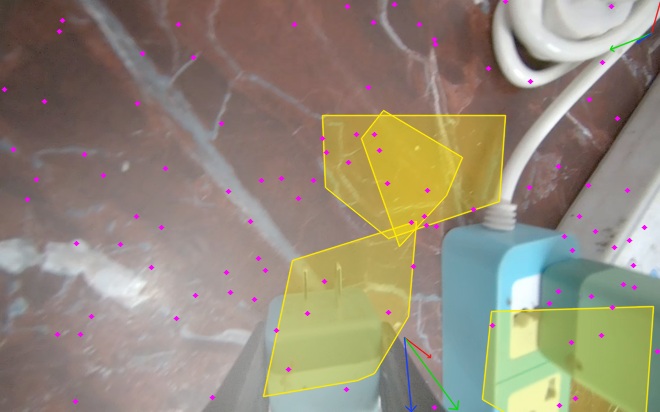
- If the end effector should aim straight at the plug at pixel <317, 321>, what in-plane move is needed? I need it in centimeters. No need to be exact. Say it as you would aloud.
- left by zero centimetres; up by two centimetres
